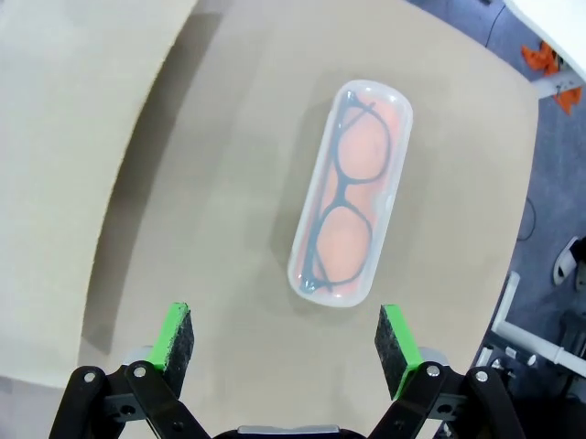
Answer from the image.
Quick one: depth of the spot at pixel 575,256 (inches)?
49.4in
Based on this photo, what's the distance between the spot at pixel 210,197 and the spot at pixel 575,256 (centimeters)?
183.4cm
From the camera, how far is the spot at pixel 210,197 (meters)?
0.236m
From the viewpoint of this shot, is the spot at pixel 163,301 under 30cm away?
yes
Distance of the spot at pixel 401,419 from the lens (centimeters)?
7.5cm
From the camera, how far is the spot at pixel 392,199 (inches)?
9.8in
